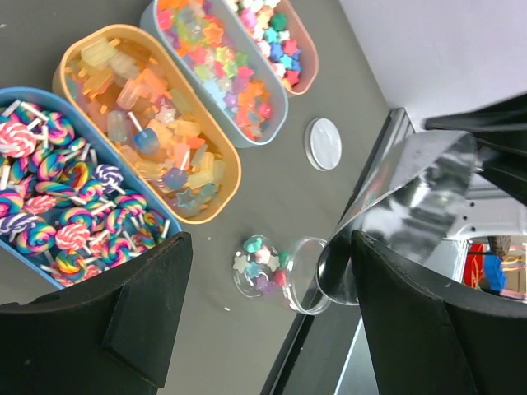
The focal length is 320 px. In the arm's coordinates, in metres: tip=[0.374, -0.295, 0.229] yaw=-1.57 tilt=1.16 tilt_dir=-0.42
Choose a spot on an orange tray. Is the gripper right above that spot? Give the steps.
Orange tray: pixel (127, 32)
Where the gripper would land: (127, 239)
Offset right in the image ≈ -0.018 m
Offset up in the image ≈ 0.181 m
Image right, in the arm's axes = (cos(yaw), sin(yaw)) = (cos(-1.57), sin(-1.57)) = (0.001, -1.000)
Image up, in the arm's axes = (-sin(yaw), cos(yaw)) = (1.000, 0.001)
Move = offset right × image right + offset up × image up = -0.018 × (0.001, -1.000) + 0.181 × (1.000, 0.001) = (0.181, 0.018) m
New position = tip + move = (0.374, -0.295) + (0.181, 0.018) = (0.555, -0.277) m
Length of the move = √(0.181² + 0.018²) = 0.182 m
Lined up (within 0.02 m)? 0.182 ≥ 0.02, so no
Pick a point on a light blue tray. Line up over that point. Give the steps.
Light blue tray: pixel (244, 44)
Where the gripper would land: (127, 239)
Offset right in the image ≈ 0.118 m
Offset up in the image ≈ 0.230 m
Image right, in the arm's axes = (cos(yaw), sin(yaw)) = (cos(-1.57), sin(-1.57)) = (0.001, -1.000)
Image up, in the arm's axes = (-sin(yaw), cos(yaw)) = (1.000, 0.001)
Move = offset right × image right + offset up × image up = 0.118 × (0.001, -1.000) + 0.230 × (1.000, 0.001) = (0.230, -0.118) m
New position = tip + move = (0.374, -0.295) + (0.230, -0.118) = (0.604, -0.413) m
Length of the move = √(0.230² + (-0.118)²) = 0.259 m
Lined up before moving (within 0.02 m)? 0.259 ≥ 0.02, so no
